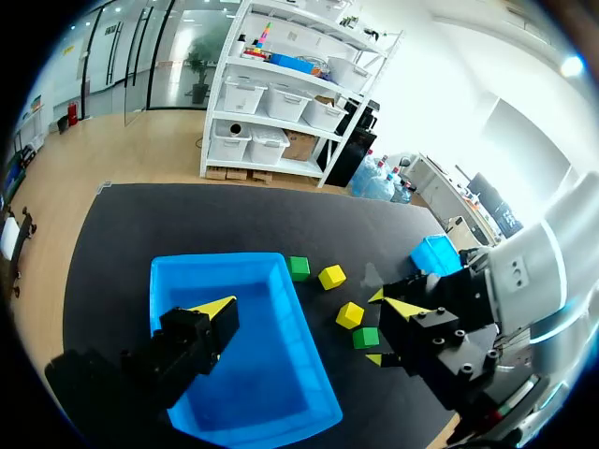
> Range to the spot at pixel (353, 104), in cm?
143.2
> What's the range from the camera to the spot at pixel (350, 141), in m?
1.615
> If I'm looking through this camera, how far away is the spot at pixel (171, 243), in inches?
10.4
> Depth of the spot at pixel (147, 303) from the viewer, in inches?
7.5
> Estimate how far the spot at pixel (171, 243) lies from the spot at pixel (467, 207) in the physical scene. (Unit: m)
2.620
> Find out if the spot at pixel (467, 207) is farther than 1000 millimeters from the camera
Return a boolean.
True
